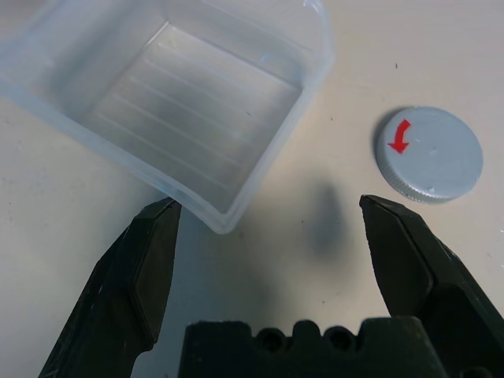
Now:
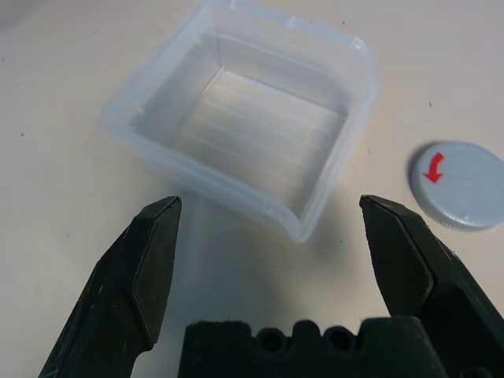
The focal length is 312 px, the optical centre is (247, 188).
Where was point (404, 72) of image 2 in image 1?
[368, 29]
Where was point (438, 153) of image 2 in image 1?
[404, 121]
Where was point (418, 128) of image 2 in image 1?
[383, 93]
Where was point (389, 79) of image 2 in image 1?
[353, 36]
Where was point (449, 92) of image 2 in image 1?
[415, 52]
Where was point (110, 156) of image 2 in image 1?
[29, 130]
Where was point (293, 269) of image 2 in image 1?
[250, 255]
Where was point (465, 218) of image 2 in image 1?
[431, 190]
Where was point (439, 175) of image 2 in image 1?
[405, 144]
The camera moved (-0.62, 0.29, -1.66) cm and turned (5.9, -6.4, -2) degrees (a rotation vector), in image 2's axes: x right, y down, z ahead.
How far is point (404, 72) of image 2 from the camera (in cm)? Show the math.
Same point in image 1: (368, 29)
Lens distortion: small
Corrected for the turn = (368, 29) rotated by (-5.9, 6.4, 2) degrees = (408, 66)
Parallax in y = 66 - 72 = -6 px, too small to triangulate
Estimated depth ≈ 16.6 cm
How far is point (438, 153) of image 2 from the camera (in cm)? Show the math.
Same point in image 1: (404, 121)
Lens distortion: small
Corrected for the turn = (404, 121) rotated by (-5.9, 6.4, 2) degrees = (449, 157)
Parallax in x = 449 - 438 = 11 px
Pixels from centre = 449 - 247 = 202 px
Depth = (focal length × move right - pixels from centre × move ahead) / parallax = (312 × (-0.62) - 202 × (-1.66)) / 11 = (-193.44 - (-335.32)) / 11 = 141.88 / 11 = 12.9 cm
